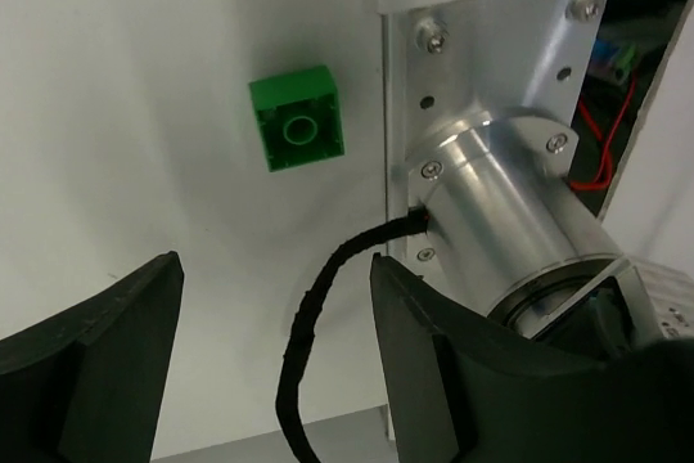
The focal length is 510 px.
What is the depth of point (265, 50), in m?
0.19
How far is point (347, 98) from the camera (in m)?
0.21
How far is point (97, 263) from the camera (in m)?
0.25
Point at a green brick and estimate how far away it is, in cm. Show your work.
Position in the image: (294, 103)
Edges: (289, 74), (310, 163)
Span in the image = √((310 − 289)² + (163 − 74)²) = 91 px
Actual span ≈ 3.5 cm
Depth = focal length × actual span ÷ span in the image = 510 × 3.5 ÷ 91 = 19.6 cm
